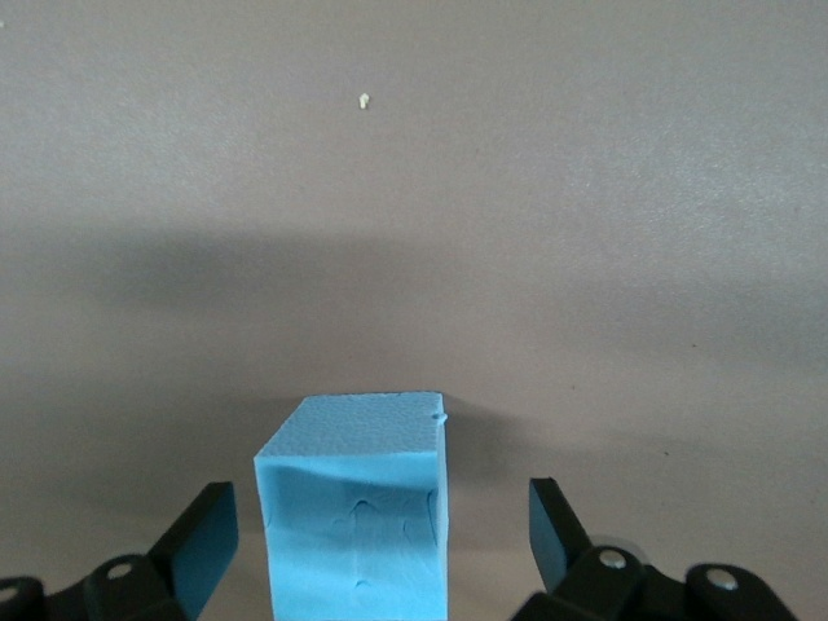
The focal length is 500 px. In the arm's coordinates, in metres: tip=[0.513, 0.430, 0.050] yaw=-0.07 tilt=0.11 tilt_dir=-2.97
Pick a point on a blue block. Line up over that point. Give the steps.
Blue block: at (352, 519)
Spot straight below the gripper: (384, 494)
Error right in the image ≈ -0.006 m
Error up in the image ≈ 0.003 m
Image right, in the arm's axes = (cos(yaw), sin(yaw)) = (cos(-0.07), sin(-0.07)) = (0.998, -0.070)
Image up, in the arm's axes = (-sin(yaw), cos(yaw)) = (0.070, 0.998)
Move = error right × image right + error up × image up = -0.006 × (0.998, -0.070) + 0.003 × (0.070, 0.998) = (-0.006, 0.003) m
New position = tip + move = (0.513, 0.430) + (-0.006, 0.003) = (0.507, 0.433) m
Distance to move = √((-0.006)² + 0.003²) = 0.007 m
Lined up before moving (within 0.02 m)? 0.007 < 0.02, so yes
